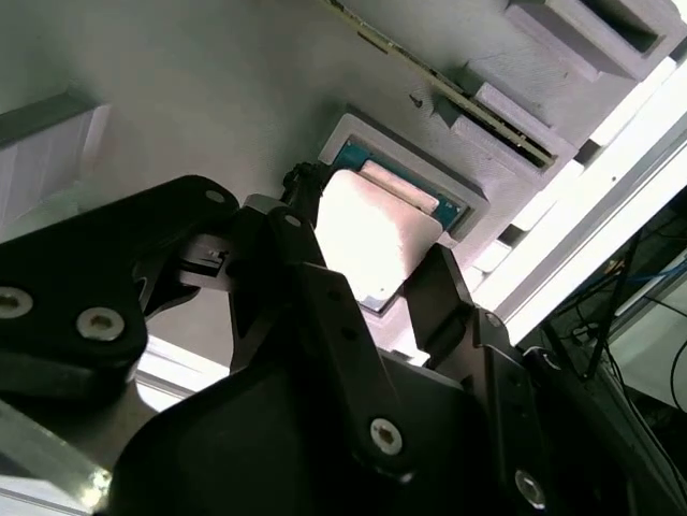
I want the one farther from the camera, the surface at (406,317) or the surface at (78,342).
surface at (406,317)
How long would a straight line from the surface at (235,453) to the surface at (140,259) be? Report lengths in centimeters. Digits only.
4.2
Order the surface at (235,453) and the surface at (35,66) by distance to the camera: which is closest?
surface at (235,453)
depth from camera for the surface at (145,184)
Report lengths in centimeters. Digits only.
15.5
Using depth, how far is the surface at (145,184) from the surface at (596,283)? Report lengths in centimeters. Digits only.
110.5
